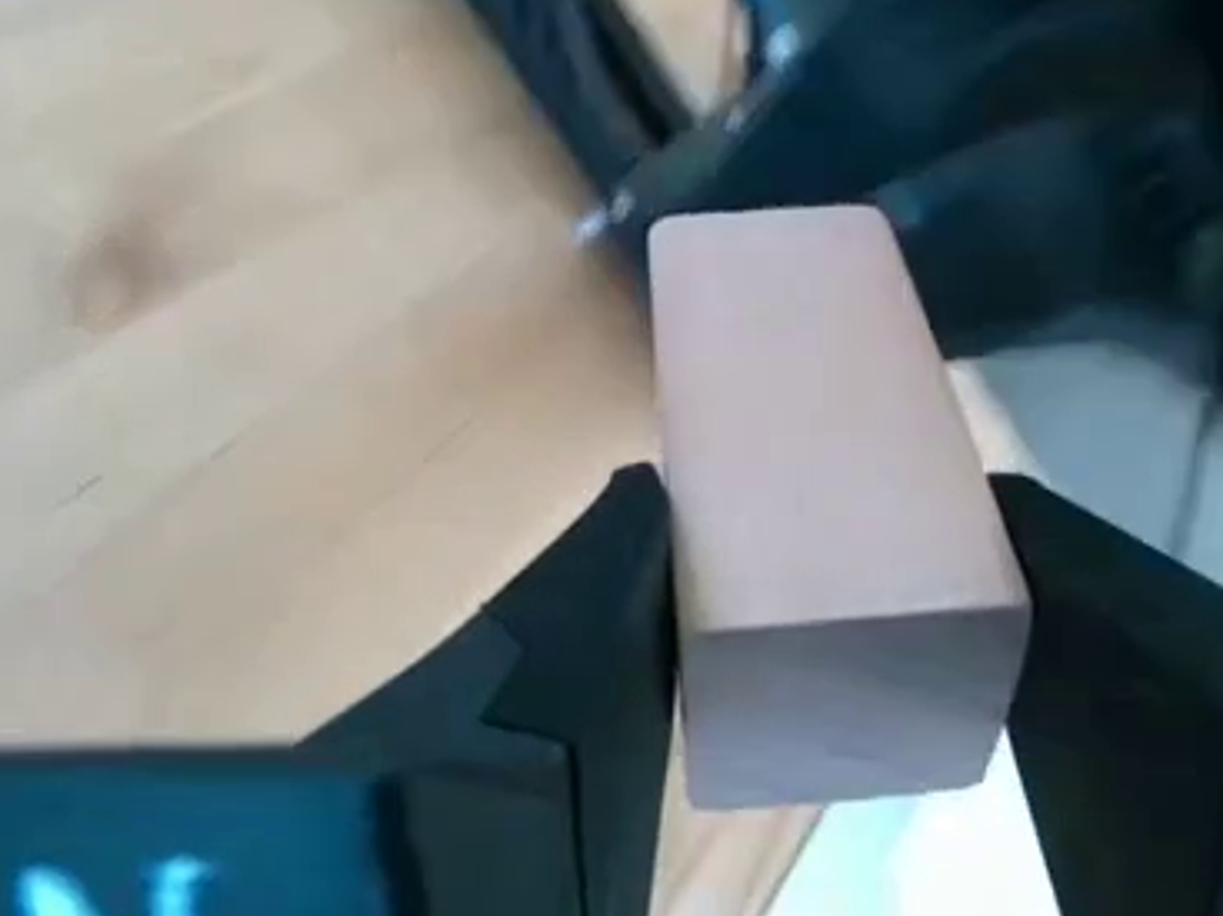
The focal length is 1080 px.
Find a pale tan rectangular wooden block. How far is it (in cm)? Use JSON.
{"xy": [854, 591], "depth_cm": 8.9}
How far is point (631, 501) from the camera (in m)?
0.10
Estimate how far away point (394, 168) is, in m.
0.42
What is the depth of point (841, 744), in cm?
9.7
